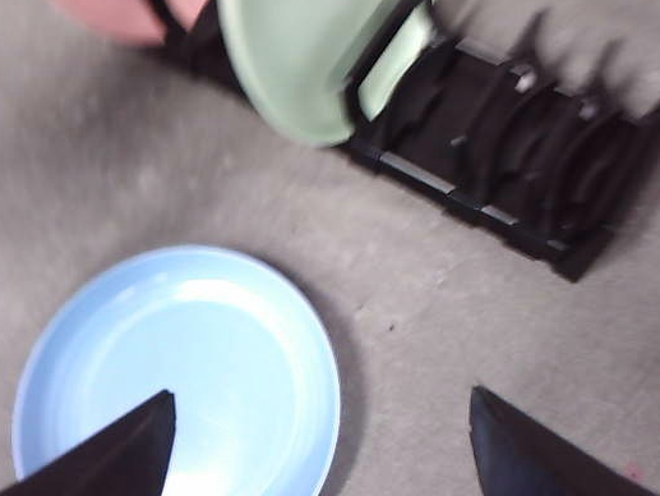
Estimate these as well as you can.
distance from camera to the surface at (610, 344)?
35.1 centimetres
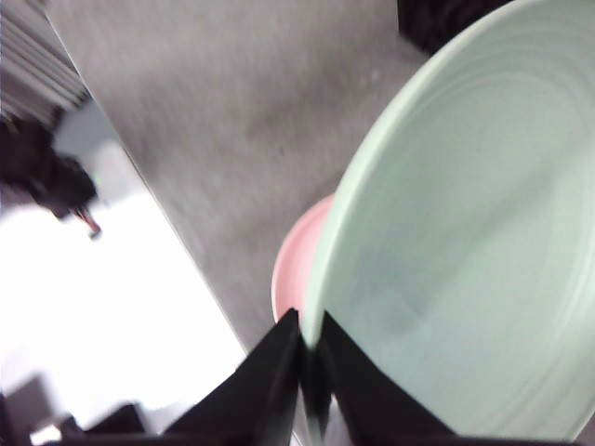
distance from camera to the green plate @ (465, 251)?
15.0 centimetres
